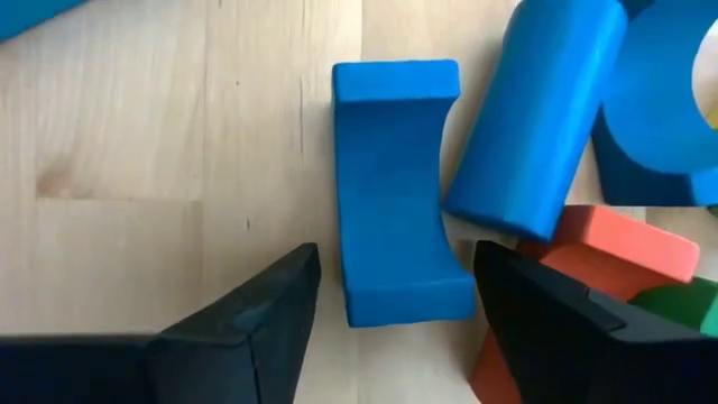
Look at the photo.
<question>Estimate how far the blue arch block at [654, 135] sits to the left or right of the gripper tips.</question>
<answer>right by 8 cm</answer>
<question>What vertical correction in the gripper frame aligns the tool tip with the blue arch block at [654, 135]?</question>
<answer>up by 4 cm</answer>
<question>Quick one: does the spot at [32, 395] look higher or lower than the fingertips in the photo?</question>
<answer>lower</answer>
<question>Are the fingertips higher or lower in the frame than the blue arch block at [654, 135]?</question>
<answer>lower</answer>
